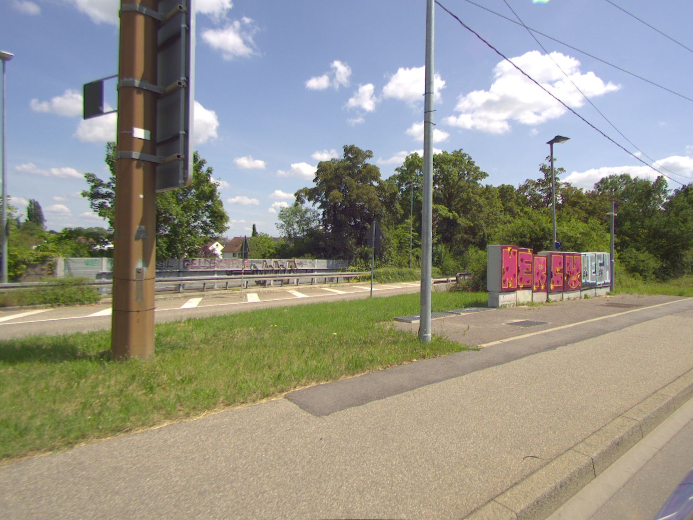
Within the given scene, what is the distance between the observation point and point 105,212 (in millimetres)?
19218

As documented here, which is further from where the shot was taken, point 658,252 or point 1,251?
point 658,252

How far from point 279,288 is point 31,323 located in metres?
13.8

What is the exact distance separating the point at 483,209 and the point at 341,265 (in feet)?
66.5

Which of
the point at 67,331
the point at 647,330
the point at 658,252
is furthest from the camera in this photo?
the point at 658,252

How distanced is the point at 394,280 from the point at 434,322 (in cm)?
2685

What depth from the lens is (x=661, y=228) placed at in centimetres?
3936

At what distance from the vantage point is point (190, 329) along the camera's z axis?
8364 millimetres

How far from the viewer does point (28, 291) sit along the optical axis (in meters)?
15.9

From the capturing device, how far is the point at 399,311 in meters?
8.84

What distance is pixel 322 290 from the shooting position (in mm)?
24254

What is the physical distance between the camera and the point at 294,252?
1259 inches

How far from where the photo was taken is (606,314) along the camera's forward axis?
8.83 meters

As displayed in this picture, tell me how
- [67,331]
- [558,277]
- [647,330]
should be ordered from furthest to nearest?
[558,277]
[67,331]
[647,330]

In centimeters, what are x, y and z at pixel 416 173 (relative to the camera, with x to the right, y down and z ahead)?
(729, -864, 4407)

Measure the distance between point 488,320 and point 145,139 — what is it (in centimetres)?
641

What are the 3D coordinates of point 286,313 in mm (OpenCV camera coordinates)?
(-1404, 1206, 10158)

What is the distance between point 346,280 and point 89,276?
17.8 metres

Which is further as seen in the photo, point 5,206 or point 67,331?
point 5,206

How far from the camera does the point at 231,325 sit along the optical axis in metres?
8.43

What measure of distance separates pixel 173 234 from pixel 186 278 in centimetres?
237

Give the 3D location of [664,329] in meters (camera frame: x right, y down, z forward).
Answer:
(5.70, 1.20, 7.53)
